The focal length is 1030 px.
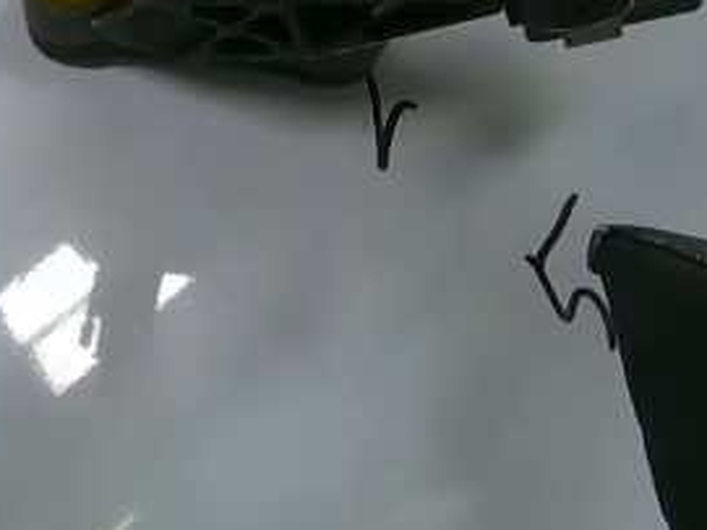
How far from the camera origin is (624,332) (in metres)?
0.109

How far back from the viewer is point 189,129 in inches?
7.30

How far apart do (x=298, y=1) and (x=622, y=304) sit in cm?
7.5

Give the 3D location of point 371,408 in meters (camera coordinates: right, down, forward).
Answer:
(0.002, 0.024, 0.180)

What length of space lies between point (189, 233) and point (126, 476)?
4.3 centimetres

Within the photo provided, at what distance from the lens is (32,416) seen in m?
0.160

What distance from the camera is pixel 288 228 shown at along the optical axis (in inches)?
7.28

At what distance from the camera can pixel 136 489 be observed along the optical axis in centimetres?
16.1

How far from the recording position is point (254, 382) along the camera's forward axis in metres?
0.174

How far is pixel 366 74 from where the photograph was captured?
0.197 metres

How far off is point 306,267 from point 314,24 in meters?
0.043

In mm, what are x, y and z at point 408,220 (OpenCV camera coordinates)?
(9, -8, 192)

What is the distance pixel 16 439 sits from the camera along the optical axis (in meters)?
0.158

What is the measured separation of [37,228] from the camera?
17.2 centimetres

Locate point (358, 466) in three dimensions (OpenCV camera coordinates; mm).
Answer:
(0, 33, 176)
